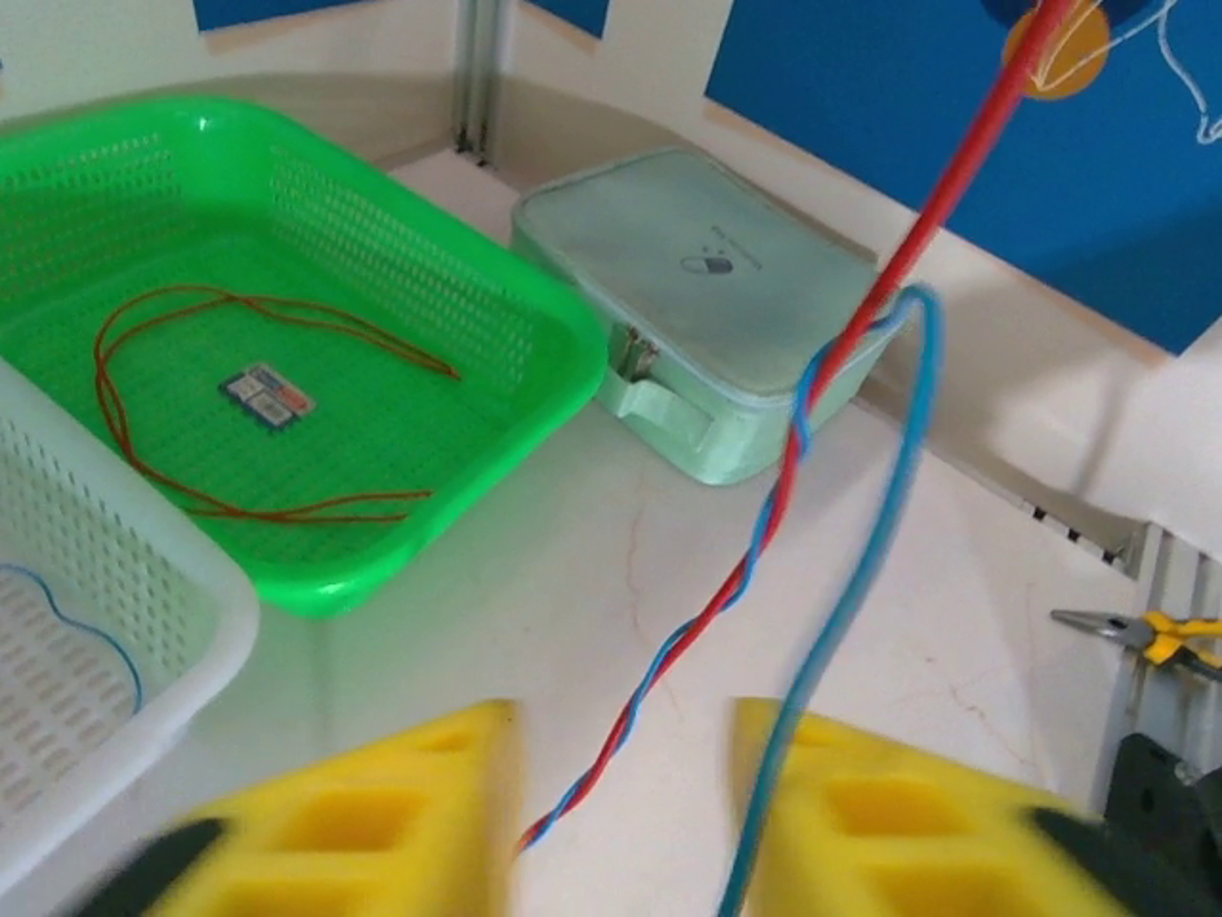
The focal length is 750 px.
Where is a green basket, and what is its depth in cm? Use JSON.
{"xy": [573, 363], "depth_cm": 44.7}
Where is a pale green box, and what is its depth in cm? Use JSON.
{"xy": [709, 268], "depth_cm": 54.3}
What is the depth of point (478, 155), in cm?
78.7
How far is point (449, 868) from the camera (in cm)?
5.9
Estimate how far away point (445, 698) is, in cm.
38.8
